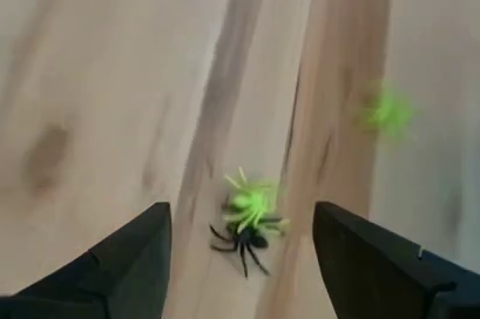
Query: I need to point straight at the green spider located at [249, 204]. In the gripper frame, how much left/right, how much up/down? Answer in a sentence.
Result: The gripper should go 0.006 metres right and 0.028 metres down.
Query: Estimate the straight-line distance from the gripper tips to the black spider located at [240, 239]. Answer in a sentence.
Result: That's about 0.064 metres.
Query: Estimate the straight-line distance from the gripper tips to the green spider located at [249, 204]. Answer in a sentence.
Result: That's about 0.066 metres.
